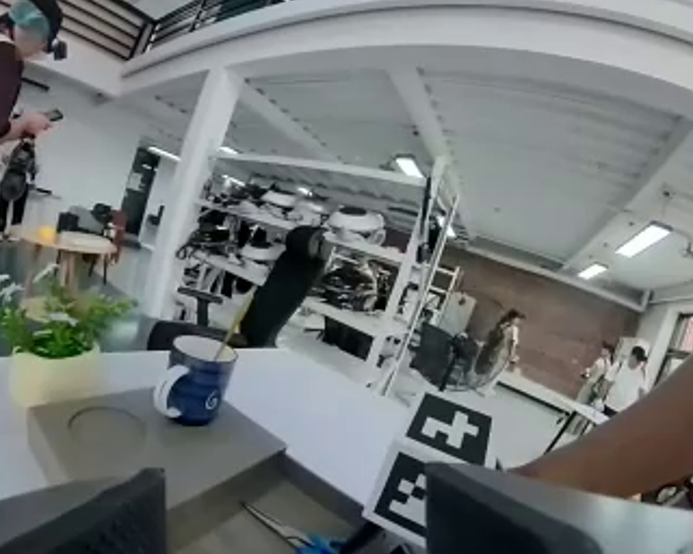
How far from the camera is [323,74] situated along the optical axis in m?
2.849

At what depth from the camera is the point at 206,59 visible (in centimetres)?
262.6

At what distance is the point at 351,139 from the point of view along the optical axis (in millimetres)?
4270

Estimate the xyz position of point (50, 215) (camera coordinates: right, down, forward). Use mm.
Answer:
(-4536, -1086, 3894)

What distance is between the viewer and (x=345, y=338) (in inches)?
106.15

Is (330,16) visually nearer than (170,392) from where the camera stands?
No

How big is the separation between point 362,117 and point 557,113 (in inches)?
79.15

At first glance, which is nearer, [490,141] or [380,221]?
[380,221]

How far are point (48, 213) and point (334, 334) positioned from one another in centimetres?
486.2

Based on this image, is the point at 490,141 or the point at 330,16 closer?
the point at 330,16

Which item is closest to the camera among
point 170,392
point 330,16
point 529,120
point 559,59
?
point 170,392

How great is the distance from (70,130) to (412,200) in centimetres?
515.0

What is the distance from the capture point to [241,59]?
2386mm

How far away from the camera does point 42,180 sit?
11.924 ft

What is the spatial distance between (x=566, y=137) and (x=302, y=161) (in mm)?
2234

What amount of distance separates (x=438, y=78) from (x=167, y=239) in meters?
2.585

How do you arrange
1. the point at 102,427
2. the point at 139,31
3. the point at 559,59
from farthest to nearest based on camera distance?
the point at 139,31, the point at 559,59, the point at 102,427

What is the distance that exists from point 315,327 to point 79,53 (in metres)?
4.603

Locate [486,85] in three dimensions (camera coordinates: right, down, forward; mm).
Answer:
(1081, -1465, 2286)

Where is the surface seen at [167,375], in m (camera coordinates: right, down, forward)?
(-0.179, 0.098, 0.288)

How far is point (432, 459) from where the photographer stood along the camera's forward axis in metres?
0.174

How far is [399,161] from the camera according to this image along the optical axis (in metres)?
3.469

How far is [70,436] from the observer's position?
0.223 m
